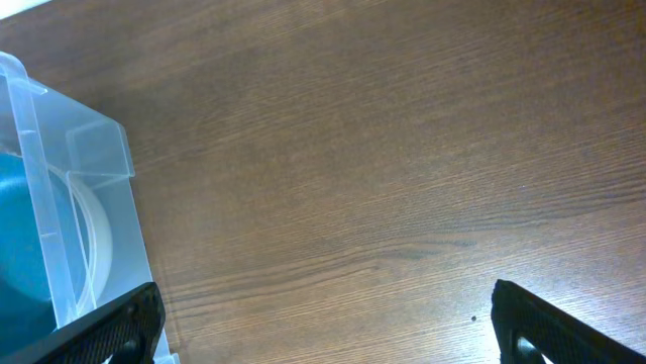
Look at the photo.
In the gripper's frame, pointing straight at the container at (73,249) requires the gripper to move down.
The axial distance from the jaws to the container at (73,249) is 139 millimetres.
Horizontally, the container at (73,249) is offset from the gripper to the left.
